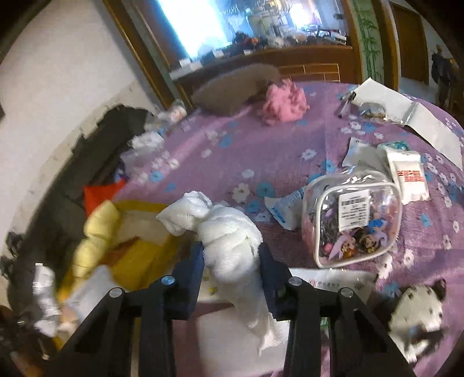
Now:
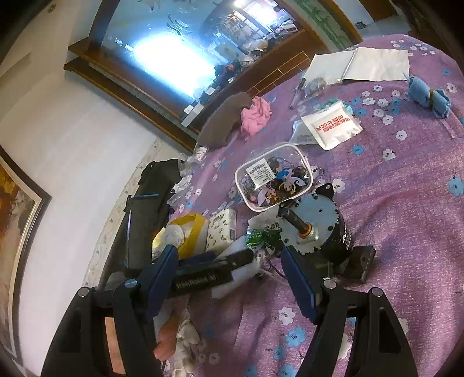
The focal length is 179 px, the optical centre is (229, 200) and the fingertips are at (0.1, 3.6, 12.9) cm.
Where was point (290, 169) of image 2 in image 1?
[385, 221]
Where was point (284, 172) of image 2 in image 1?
[378, 222]
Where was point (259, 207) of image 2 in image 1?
[328, 260]
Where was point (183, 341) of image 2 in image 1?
out of view
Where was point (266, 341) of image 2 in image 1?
out of view
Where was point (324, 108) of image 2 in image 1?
[403, 151]
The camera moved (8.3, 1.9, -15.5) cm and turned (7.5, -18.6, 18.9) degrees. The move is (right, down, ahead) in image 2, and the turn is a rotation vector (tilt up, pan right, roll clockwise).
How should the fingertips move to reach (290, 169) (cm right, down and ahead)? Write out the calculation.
Match in image 1: (385, 221)
Lens distortion: too large to triangulate
Depth by eye ≈ 21.3 cm
Right of the camera ≈ 7.7 cm
Down from the camera ≈ -3.9 cm
Offset = (right, down, depth) − fingertips = (7.7, -3.9, 21.3) − (0.1, 3.6, 12.9) = (7.6, -7.5, 8.4) cm
If I closed now, would that point be between the fingertips? no
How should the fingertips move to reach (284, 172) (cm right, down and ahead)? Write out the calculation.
Match in image 1: (378, 222)
Lens distortion: too large to triangulate
Depth by eye ≈ 21.7 cm
Right of the camera ≈ 7.0 cm
Down from the camera ≈ -3.5 cm
Offset = (right, down, depth) − fingertips = (7.0, -3.5, 21.7) − (0.1, 3.6, 12.9) = (6.9, -7.1, 8.8) cm
If I closed now, would that point be between the fingertips? no
